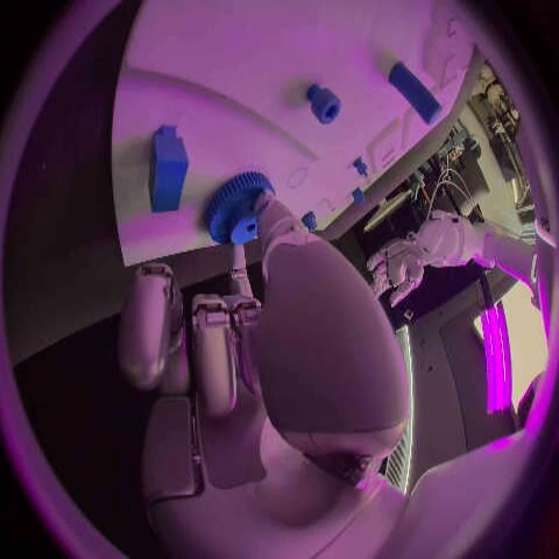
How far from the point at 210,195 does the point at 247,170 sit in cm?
3.0

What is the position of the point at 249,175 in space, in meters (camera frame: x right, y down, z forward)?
(-0.018, -0.058, 0.101)

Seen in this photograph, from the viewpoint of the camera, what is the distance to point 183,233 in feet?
0.372

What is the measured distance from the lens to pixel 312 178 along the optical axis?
15.7cm

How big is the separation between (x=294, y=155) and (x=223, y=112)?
7.0 centimetres

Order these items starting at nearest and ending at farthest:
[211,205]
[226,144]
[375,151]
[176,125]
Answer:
[176,125]
[226,144]
[211,205]
[375,151]

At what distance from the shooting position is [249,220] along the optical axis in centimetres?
11.2

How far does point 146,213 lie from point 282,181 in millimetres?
113

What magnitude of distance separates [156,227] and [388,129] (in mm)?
250

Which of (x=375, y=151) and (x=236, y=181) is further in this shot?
(x=375, y=151)

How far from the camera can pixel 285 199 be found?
165 millimetres

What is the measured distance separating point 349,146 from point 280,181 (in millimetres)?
87

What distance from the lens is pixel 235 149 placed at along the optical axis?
8.1cm

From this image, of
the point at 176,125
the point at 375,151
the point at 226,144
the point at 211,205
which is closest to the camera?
the point at 176,125

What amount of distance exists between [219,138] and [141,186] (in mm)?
47

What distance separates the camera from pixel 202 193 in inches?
3.70

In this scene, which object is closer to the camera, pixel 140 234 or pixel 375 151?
pixel 140 234

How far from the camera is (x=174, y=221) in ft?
0.317

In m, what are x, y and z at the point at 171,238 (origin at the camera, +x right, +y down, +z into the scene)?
(-0.082, -0.026, 0.108)

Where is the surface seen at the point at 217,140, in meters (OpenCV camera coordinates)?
(-0.031, -0.060, 0.069)

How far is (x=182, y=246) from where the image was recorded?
12.5 centimetres

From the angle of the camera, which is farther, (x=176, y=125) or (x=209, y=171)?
(x=209, y=171)

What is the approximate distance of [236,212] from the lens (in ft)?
0.352
